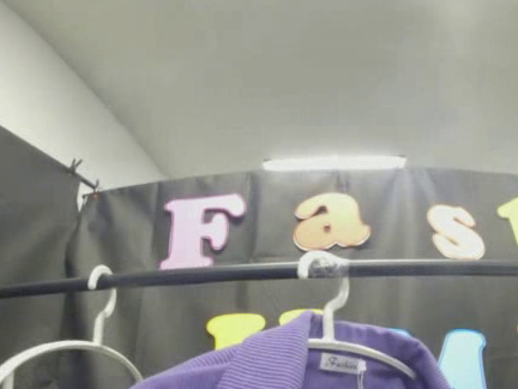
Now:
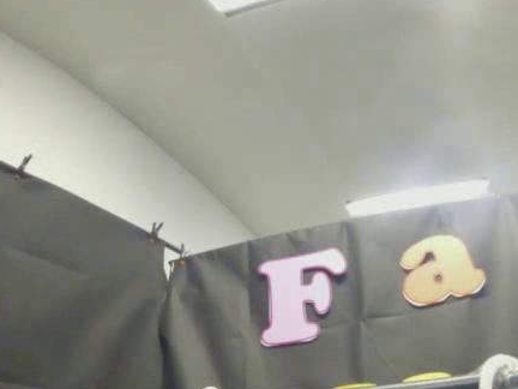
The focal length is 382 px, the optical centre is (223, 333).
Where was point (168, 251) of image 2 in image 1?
[83, 185]
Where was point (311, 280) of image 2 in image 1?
[211, 219]
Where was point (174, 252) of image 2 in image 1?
[88, 187]
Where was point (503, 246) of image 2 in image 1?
[392, 209]
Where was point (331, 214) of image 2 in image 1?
[242, 166]
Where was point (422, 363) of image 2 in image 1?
[301, 301]
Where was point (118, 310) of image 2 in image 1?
[29, 237]
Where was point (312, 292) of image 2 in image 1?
[210, 230]
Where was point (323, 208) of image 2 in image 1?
[237, 161]
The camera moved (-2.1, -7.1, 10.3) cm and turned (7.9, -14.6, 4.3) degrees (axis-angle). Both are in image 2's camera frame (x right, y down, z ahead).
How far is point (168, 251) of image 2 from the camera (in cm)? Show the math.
Match in image 1: (83, 185)
Lens distortion: too large to triangulate
Depth by eye ≈ 149.9 cm
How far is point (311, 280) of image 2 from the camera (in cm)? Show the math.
Match in image 1: (211, 219)
Lens distortion: too large to triangulate
Depth by eye ≈ 110.0 cm
